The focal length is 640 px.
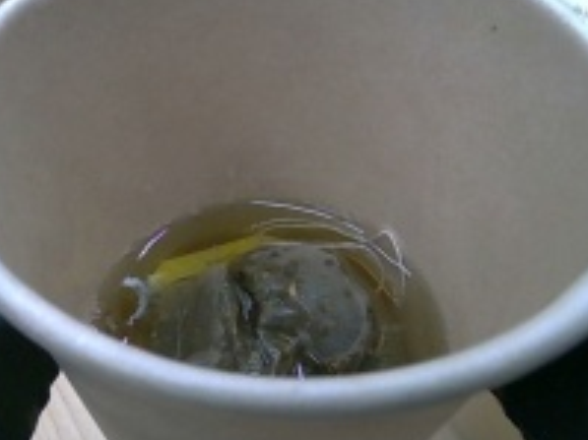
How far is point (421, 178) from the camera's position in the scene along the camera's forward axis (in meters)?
0.114

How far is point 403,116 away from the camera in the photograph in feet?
0.357

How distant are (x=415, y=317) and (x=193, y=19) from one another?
0.224 feet

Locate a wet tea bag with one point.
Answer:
(276, 305)

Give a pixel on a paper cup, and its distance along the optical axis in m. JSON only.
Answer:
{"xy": [291, 211], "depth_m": 0.146}

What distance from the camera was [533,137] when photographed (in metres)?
0.087

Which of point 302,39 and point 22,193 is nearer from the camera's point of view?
point 22,193

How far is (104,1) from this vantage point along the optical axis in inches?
3.39

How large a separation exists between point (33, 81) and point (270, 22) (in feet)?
0.131

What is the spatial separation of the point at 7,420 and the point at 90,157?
0.042 metres

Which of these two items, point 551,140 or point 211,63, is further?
point 211,63

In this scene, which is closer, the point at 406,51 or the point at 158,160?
the point at 406,51

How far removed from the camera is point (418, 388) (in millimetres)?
50

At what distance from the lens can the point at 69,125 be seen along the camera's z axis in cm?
9.0

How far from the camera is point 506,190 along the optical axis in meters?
0.093

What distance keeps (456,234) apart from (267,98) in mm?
41

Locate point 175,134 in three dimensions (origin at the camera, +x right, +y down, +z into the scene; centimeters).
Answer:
(-2.2, -1.6, 11.9)

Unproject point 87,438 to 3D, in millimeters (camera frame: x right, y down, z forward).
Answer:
(-60, 63, 181)

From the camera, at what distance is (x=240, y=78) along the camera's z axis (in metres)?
0.114
